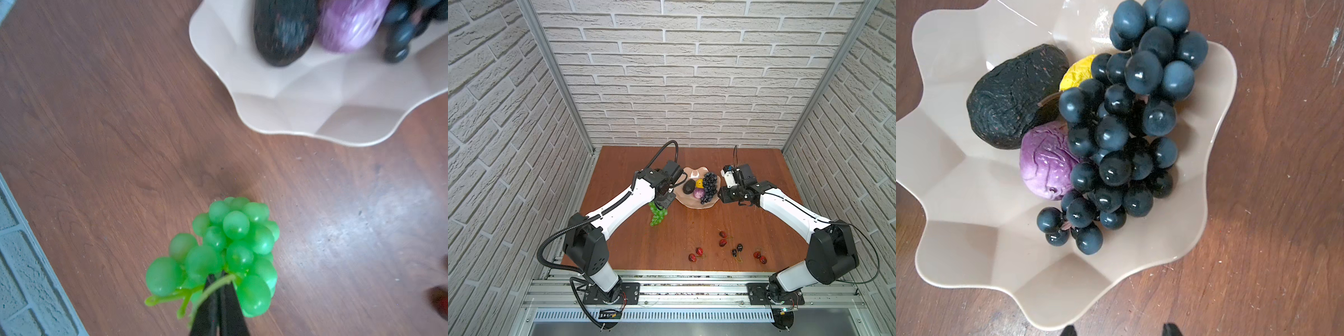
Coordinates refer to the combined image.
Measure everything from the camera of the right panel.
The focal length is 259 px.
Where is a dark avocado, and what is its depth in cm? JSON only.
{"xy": [1015, 96], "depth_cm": 18.9}
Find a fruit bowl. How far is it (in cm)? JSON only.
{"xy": [966, 242], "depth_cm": 20.2}
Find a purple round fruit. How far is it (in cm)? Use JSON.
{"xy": [1046, 162], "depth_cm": 17.8}
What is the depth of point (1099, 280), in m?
0.170
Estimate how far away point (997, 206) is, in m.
0.225
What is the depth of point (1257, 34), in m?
0.220
